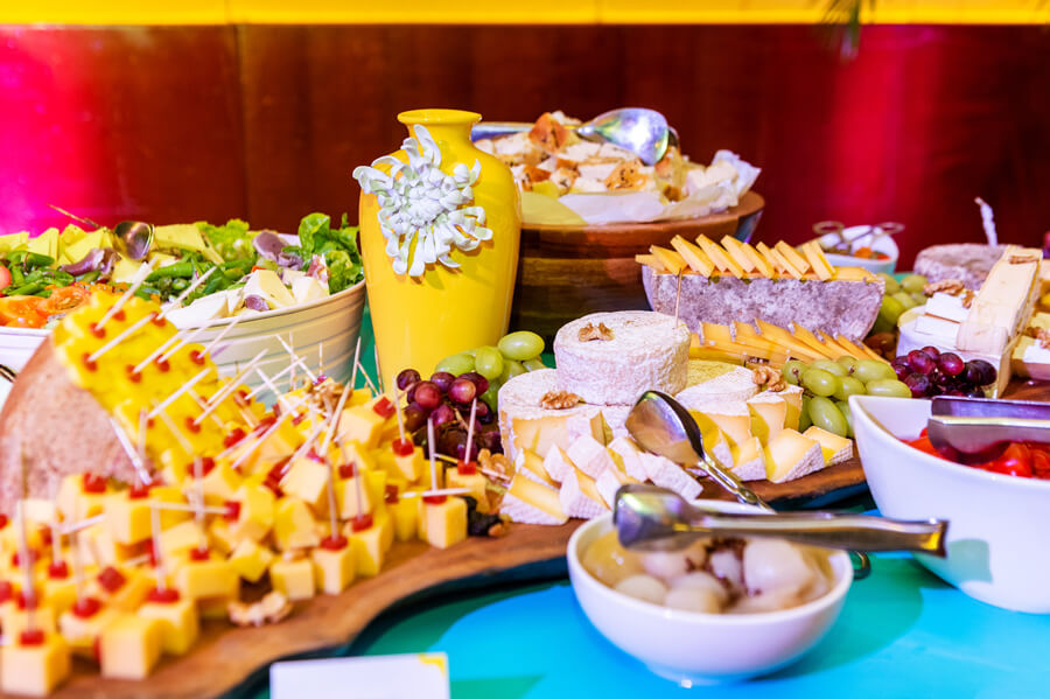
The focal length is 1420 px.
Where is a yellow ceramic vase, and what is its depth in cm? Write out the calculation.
Position in the image: (443, 287)
Opposite edges: (422, 374), (471, 112)
Apparent span = √((471 − 422)² + (374 − 112)²) = 267 px
Real span ≈ 20.6 cm
Distance from the camera = focal length × real span ÷ apparent span = 1420 × 20.6 ÷ 267 = 109.6 cm
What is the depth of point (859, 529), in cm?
77.3
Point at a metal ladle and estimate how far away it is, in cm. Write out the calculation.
Position in the image: (606, 128)
Opposite edges: (475, 126), (676, 135)
Apparent span = √((676 − 475)² + (135 − 126)²) = 201 px
Real span ≈ 20.3 cm
Distance from the camera = focal length × real span ÷ apparent span = 1420 × 20.3 ÷ 201 = 143.4 cm
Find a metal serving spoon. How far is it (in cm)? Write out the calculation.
Position in the image: (811, 529)
Opposite edges: (613, 515), (944, 538)
Apparent span = √((944 − 613)² + (538 − 515)²) = 332 px
Real span ≈ 18.2 cm
Distance from the camera = focal length × real span ÷ apparent span = 1420 × 18.2 ÷ 332 = 77.8 cm
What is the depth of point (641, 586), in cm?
76.8
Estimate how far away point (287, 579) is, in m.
0.808
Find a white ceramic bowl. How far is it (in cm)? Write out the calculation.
Position in the image: (702, 631)
Opposite edges: (581, 606), (819, 638)
Apparent span = √((819 − 581)² + (638 − 606)²) = 240 px
Real span ≈ 12.8 cm
Distance from the camera = focal length × real span ÷ apparent span = 1420 × 12.8 ÷ 240 = 75.7 cm
